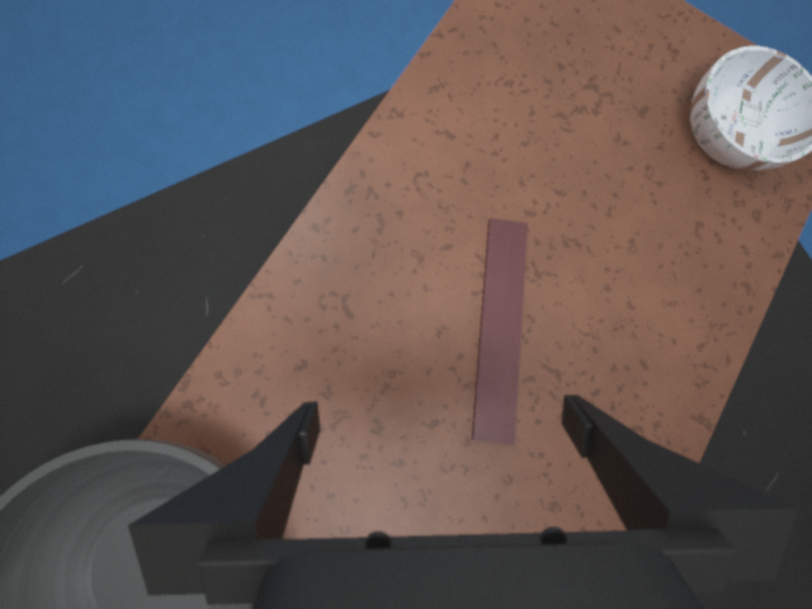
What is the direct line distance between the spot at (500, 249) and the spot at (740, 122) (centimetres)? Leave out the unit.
22.4

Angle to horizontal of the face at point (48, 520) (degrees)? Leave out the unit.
45

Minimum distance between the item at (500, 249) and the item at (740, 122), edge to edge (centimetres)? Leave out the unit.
14.8

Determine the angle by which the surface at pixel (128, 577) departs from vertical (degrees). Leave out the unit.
90

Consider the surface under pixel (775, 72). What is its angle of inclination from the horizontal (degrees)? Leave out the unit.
79

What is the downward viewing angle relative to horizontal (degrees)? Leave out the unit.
79

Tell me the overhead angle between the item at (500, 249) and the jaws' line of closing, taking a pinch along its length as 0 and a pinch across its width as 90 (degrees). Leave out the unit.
82

